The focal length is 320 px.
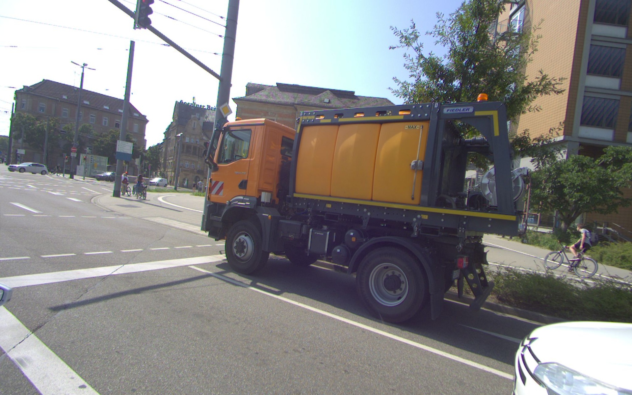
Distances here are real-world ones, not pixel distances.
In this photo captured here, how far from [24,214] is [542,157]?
1441cm

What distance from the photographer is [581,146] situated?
232 inches

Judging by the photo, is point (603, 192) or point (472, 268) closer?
point (472, 268)

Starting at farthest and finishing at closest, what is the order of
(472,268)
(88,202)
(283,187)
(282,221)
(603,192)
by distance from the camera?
(603,192) → (88,202) → (283,187) → (282,221) → (472,268)

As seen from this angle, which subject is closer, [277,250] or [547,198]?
[277,250]

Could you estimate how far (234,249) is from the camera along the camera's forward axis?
6552 mm

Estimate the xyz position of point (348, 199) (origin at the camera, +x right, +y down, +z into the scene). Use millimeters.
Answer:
(490, -96, 5114)

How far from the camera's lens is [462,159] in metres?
6.28

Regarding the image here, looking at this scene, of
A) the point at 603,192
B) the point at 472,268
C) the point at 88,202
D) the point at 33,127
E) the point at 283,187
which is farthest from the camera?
the point at 33,127

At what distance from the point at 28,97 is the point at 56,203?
7685 centimetres

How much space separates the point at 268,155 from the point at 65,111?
94.8 m

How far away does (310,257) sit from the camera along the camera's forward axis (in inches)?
308

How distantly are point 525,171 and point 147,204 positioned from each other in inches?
783

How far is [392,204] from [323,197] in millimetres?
1190

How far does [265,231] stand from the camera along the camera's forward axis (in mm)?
5952

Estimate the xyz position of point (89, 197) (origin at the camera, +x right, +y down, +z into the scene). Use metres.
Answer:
(-14.14, -0.53, 20.14)

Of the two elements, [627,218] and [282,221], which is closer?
[282,221]

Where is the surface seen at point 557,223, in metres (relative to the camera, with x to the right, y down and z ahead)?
(18.85, 1.32, 25.47)

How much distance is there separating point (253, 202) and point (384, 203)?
2638mm

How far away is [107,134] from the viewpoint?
7957 centimetres

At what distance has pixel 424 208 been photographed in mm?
4455

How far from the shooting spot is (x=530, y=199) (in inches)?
168

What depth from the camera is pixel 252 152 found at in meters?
6.48
